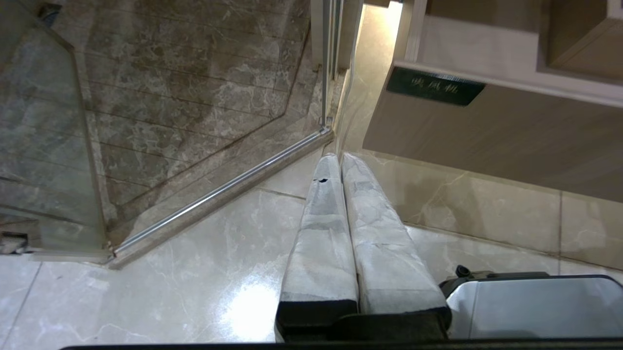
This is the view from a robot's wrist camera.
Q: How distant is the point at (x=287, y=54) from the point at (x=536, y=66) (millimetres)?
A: 530 millimetres.
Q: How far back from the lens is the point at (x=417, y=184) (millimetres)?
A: 749 millimetres.
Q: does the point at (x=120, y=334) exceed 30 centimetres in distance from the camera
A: Yes.
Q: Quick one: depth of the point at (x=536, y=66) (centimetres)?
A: 55.1 centimetres.
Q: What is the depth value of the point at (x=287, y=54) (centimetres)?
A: 80.5 centimetres.
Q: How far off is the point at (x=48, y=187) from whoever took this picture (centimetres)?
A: 56.9 centimetres.
